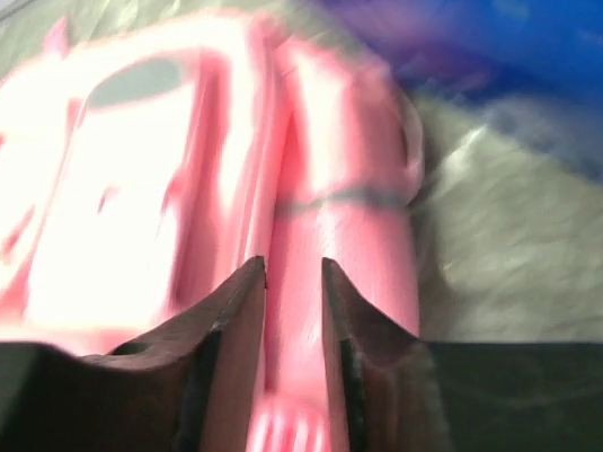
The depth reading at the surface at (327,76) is 23 cm.
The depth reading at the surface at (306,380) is 20 cm.
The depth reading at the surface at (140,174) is 23 cm.
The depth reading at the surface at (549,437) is 3 cm.
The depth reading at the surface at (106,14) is 44 cm.
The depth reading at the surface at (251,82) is 23 cm.
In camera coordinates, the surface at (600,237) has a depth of 20 cm.
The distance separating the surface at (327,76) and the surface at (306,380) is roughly 15 cm.
